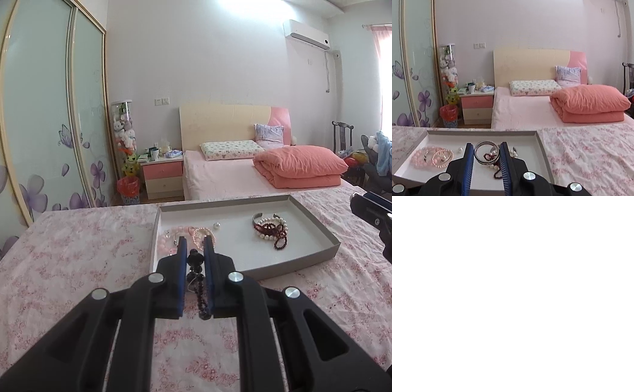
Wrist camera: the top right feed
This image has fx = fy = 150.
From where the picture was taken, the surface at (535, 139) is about 0.41 m away.
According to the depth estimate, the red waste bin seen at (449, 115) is 1.93 m from the camera.
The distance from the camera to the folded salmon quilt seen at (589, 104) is 1.13 m.
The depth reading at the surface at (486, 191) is 0.21 m.
